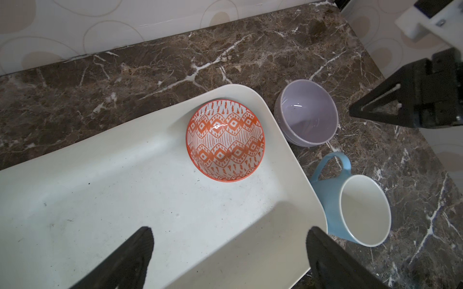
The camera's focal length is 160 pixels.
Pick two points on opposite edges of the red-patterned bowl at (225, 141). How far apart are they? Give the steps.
Real size ~ 11.6 cm
Edge pixels: (191, 117), (259, 164)
Apparent size = sqrt((259 - 191)**2 + (164 - 117)**2) = 83 px
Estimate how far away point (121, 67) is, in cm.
28.8
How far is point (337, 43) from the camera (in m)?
0.44
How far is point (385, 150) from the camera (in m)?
0.39
